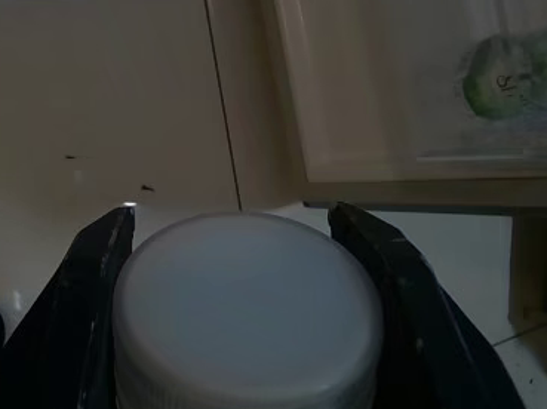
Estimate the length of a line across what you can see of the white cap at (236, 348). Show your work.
Physical size ≈ 3.2 cm
Edge pixels: (116, 348), (380, 348)
Size in the image = 380 - 116 = 264 px
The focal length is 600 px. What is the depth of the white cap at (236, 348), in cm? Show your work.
Depth = focal length * physical size / size in the image = 600 * 3.2 / 264 = 7.3 cm
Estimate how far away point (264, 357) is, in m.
0.070
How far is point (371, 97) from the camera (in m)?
0.603
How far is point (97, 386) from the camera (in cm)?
6.8
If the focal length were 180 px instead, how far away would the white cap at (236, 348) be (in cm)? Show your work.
Depth = focal length * physical size / size in the image = 180 * 3.2 / 264 = 2.2 cm
